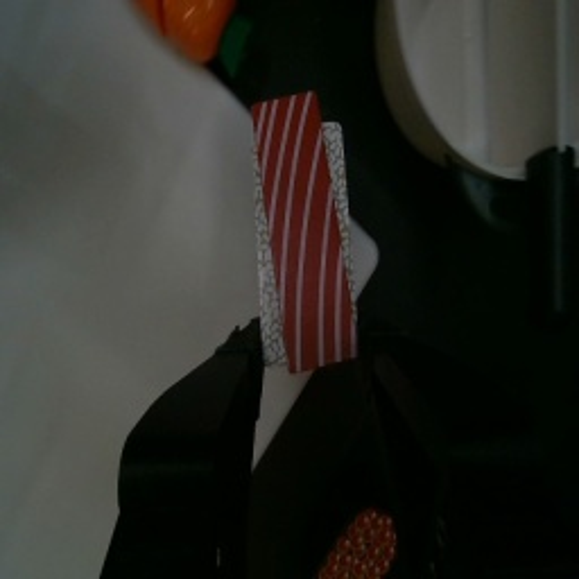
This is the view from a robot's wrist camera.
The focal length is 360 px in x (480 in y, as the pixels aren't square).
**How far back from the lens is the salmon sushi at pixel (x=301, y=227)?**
It's about 12 cm away.

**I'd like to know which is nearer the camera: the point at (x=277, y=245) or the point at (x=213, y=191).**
The point at (x=277, y=245) is nearer.

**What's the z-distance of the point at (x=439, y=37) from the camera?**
I'd say 17 cm.

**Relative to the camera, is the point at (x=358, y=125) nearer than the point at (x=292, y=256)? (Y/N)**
N.

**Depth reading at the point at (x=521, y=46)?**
16 cm from the camera.

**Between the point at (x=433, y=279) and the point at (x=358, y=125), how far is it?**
Around 7 cm, point to point.

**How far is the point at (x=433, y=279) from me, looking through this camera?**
Roughly 18 cm.

